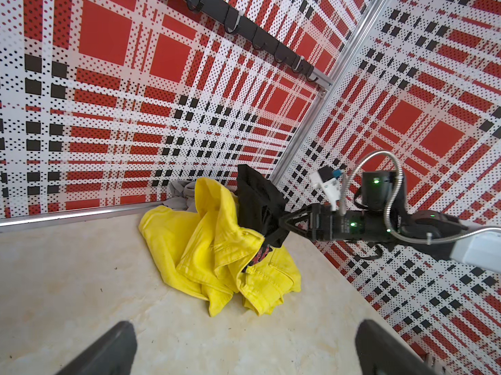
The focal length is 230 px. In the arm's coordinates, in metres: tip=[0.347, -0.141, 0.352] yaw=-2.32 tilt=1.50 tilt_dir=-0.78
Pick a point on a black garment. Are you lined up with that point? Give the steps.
Black garment: at (262, 202)
Spot straight below the gripper: below the picture
Gap right in the picture ≈ 0.103 m
Gap up in the picture ≈ 0.361 m
Picture right, in the arm's axes = (cos(yaw), sin(yaw)) = (cos(-2.32), sin(-2.32)) = (-0.681, -0.732)
Picture up, in the arm's axes = (-sin(yaw), cos(yaw)) = (0.732, -0.681)
Move = gap right × picture right + gap up × picture up = 0.103 × (-0.681, -0.732) + 0.361 × (0.732, -0.681) = (0.194, -0.321) m
New position = tip + move = (0.347, -0.141) + (0.194, -0.321) = (0.541, -0.462) m
Distance to move = √(0.194² + (-0.321)²) = 0.375 m
Lined up (within 0.02 m)? 0.375 ≥ 0.02, so no
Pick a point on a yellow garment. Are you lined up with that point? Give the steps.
Yellow garment: at (200, 245)
Spot straight below the gripper: below the picture
Gap right in the picture ≈ 0.011 m
Gap up in the picture ≈ 0.314 m
Picture right, in the arm's axes = (cos(yaw), sin(yaw)) = (cos(-2.32), sin(-2.32)) = (-0.681, -0.732)
Picture up, in the arm's axes = (-sin(yaw), cos(yaw)) = (0.732, -0.681)
Move = gap right × picture right + gap up × picture up = 0.011 × (-0.681, -0.732) + 0.314 × (0.732, -0.681) = (0.222, -0.222) m
New position = tip + move = (0.347, -0.141) + (0.222, -0.222) = (0.569, -0.363) m
Distance to move = √(0.222² + (-0.222)²) = 0.314 m
Lined up (within 0.02 m)? 0.314 ≥ 0.02, so no
